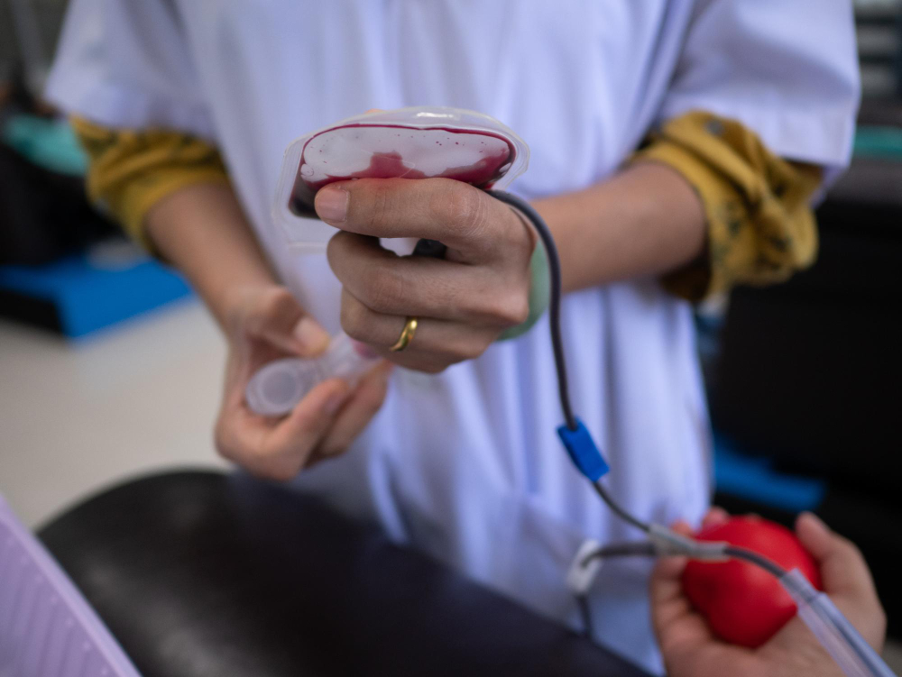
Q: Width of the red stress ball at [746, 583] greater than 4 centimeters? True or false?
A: true
